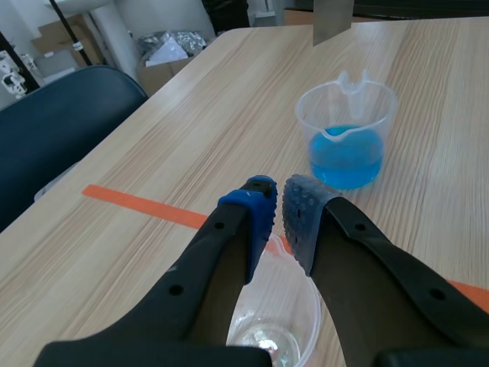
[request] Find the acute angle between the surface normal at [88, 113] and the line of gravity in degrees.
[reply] 61
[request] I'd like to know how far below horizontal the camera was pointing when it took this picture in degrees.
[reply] 42
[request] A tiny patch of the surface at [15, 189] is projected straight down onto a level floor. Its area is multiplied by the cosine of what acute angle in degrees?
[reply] 87
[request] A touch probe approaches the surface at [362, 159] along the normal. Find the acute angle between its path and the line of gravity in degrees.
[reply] 87
